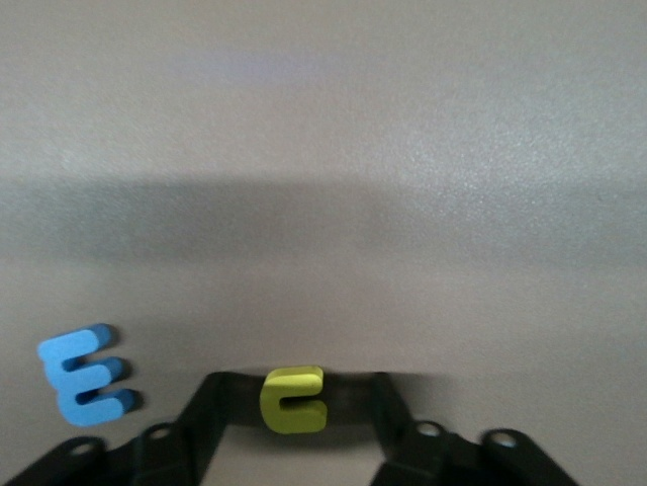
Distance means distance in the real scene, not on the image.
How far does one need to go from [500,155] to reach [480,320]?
61 mm

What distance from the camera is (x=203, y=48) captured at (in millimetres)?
137

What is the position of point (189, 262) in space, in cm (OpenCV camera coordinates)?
(-5.1, 0.7, 14.7)

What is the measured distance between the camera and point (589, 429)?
5.95 inches

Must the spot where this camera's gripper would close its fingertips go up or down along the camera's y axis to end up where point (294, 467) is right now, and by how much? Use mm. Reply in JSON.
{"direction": "down", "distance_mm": 30}

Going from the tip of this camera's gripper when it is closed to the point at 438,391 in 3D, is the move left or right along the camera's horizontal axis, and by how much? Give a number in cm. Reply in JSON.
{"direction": "right", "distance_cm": 5.4}

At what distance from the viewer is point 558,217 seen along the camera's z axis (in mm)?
141

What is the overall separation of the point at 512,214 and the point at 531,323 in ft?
0.14

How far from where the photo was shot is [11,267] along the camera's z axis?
0.489 feet

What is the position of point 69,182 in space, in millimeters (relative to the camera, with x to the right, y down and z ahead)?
(-95, -23, 144)

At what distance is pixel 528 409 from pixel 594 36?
0.14m

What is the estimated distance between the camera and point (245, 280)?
0.15m

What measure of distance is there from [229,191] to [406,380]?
9.8cm

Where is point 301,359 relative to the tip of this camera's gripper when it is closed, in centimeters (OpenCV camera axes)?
(0.2, -1.5, -1.3)

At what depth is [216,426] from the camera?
0.464 ft

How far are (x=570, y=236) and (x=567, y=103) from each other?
47mm

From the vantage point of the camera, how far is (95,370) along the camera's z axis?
14.5 cm

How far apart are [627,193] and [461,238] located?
0.201 ft

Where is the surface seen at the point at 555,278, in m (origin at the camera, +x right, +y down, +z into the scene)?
(0.085, 0.013, 0.144)

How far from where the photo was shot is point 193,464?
11.6cm

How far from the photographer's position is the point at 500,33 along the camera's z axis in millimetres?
134

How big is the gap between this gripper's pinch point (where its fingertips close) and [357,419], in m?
0.03
